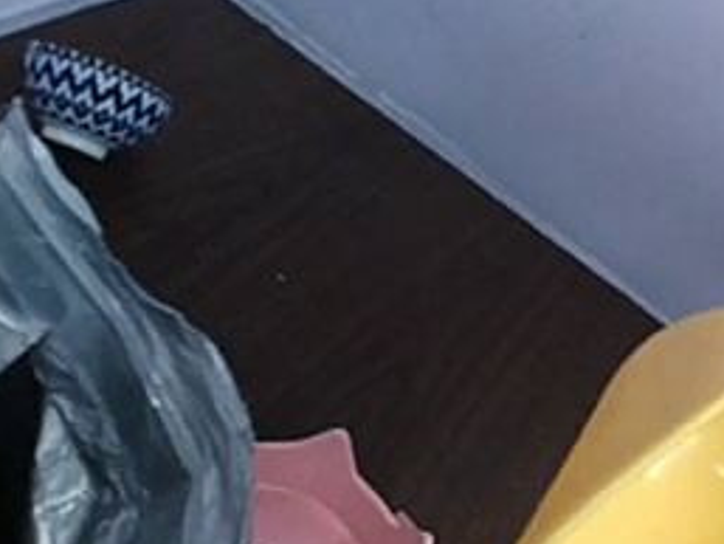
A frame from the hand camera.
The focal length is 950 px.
Find the distance between point (100,131) and the camera. Answer in millimetres.
Answer:
The depth is 625 mm.
How far is point (1,100) from where the picture was taken in millimetres?
Answer:
Roughly 683 mm from the viewpoint.
So how far away from us is point (376,415) in this picture in millimetres?
Answer:
614 mm or so.
camera to point (671,209) distance pls
Answer in millimetres.
Answer:
815 mm.
